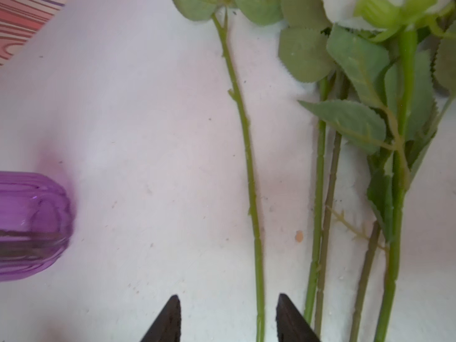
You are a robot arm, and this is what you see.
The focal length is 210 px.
After a left-right mirror of this image, would the purple vase sit in the right or left half?
right
Would a gripper entering from the right border of the photo reach the purple vase sooner than one entering from the left border?
no
